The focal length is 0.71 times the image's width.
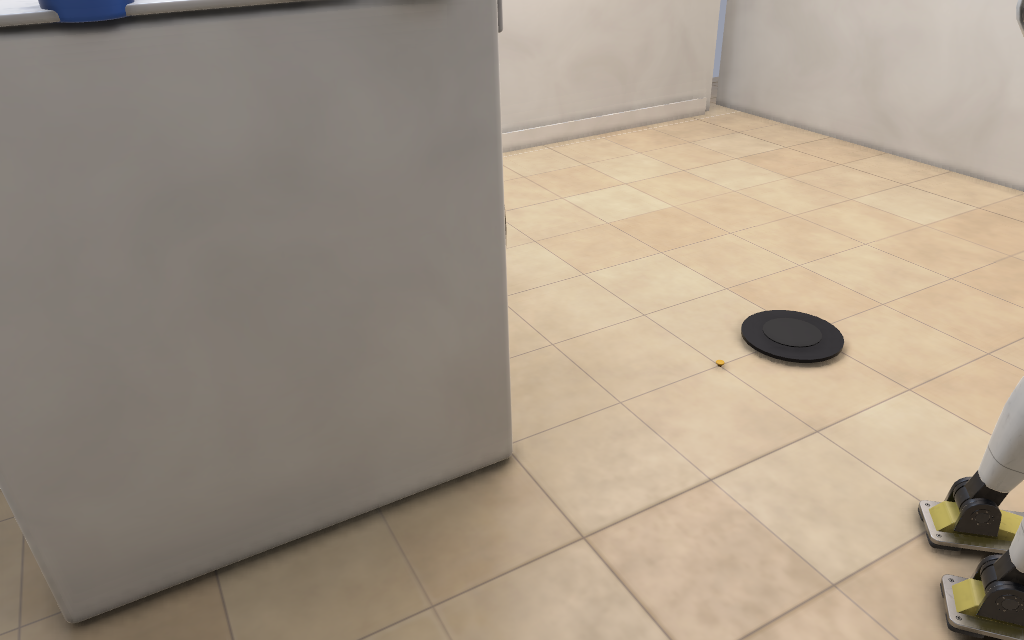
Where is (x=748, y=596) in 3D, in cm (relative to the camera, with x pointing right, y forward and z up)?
(40.3, 125.4, -47.2)

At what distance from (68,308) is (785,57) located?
357.4 centimetres

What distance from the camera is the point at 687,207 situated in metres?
2.822

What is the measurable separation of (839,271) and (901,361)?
520mm

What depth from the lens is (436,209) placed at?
1.229 m

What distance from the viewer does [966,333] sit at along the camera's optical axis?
1971mm

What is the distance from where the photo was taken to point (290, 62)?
1020mm

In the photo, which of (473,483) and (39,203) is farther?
(473,483)

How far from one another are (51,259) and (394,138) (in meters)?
0.503

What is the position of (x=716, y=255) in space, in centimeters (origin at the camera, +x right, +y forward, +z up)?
(67.9, 244.0, 21.4)

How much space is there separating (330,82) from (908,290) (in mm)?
1852

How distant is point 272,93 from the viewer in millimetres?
1026

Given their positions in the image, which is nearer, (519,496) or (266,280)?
(266,280)

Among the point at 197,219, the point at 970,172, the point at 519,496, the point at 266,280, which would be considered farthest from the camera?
the point at 970,172

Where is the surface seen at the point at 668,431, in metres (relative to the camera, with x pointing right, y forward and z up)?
(0.350, 1.646, -0.250)

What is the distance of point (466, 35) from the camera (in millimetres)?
1126

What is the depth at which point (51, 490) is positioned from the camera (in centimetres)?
111.4

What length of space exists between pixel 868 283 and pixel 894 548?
1.113m

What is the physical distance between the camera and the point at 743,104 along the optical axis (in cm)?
401.2

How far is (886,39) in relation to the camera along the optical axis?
3.196m

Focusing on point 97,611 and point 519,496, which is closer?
point 97,611

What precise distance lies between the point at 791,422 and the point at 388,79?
1.155m

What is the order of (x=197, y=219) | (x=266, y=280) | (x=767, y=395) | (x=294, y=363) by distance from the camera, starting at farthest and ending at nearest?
(x=767, y=395)
(x=294, y=363)
(x=266, y=280)
(x=197, y=219)
